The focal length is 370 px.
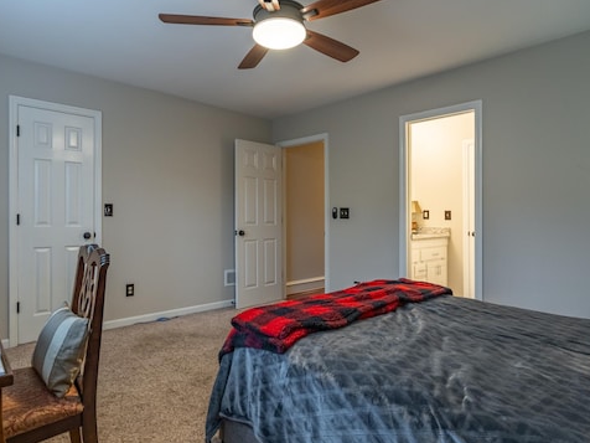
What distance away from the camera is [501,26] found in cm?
269

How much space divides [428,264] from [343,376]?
336cm

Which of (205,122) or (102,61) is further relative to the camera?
(205,122)

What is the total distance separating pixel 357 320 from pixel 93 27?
2586 millimetres

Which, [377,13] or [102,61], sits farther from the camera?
[102,61]

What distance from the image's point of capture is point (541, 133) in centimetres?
303

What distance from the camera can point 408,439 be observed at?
1.03m

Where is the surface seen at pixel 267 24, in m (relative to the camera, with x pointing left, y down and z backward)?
(0.16, -1.07, -1.99)

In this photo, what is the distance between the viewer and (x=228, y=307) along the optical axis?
4440 millimetres

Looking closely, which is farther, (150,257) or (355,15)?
(150,257)

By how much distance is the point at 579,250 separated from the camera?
2877 mm

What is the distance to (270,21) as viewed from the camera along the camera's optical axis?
1976 millimetres

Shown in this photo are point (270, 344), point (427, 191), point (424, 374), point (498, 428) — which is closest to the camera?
point (498, 428)

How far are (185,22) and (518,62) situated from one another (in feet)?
8.63

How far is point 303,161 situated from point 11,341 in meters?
4.14

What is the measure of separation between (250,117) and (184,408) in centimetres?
363

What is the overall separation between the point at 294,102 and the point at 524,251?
2710 mm

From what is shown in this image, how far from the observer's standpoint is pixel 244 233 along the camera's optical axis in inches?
176

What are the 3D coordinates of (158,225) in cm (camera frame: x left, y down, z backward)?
(148, 4, -383)

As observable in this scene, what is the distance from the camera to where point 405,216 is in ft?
12.3

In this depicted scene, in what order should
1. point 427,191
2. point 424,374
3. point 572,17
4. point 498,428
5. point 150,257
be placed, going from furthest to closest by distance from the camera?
point 427,191, point 150,257, point 572,17, point 424,374, point 498,428

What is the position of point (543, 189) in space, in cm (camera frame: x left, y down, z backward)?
(-190, -25, -303)

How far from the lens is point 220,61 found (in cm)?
307
